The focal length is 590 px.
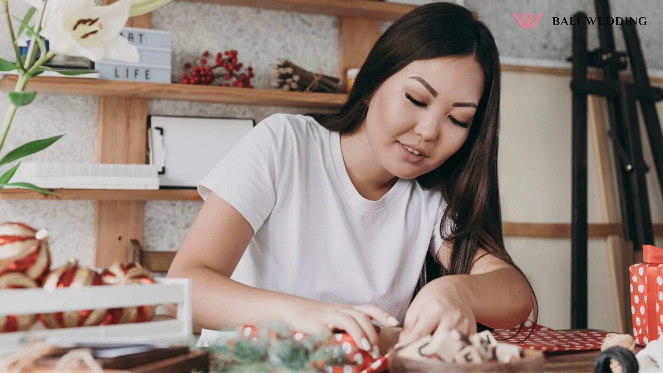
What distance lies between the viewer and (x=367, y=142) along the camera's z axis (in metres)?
1.26

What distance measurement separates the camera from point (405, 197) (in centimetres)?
131

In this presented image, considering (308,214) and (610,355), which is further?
(308,214)

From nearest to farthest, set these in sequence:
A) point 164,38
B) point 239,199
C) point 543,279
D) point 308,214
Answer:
point 239,199 < point 308,214 < point 164,38 < point 543,279

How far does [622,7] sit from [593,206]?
3.43 feet

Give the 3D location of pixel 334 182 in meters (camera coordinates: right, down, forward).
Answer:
(0.01, -0.01, 1.25)

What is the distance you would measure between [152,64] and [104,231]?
0.63 meters

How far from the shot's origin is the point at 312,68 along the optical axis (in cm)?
247

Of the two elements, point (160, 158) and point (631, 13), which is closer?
point (160, 158)

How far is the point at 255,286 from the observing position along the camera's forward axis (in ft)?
3.94

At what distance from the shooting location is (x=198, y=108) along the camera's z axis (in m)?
2.30

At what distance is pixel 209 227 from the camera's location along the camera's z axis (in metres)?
0.96

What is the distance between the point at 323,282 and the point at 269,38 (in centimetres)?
148

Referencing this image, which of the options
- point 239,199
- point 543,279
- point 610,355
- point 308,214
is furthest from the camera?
point 543,279

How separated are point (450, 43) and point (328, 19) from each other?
1.51m

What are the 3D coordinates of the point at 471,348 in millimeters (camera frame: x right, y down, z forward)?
(109, 126, 459)

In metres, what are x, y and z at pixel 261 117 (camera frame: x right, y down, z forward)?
(-0.28, -0.28, 2.38)

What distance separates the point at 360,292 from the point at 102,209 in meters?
1.33

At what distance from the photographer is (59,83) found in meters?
1.93

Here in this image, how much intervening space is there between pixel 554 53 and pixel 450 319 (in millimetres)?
2518

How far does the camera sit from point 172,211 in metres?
2.28

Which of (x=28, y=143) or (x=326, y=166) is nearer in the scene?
(x=28, y=143)

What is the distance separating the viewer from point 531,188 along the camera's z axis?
8.75 ft
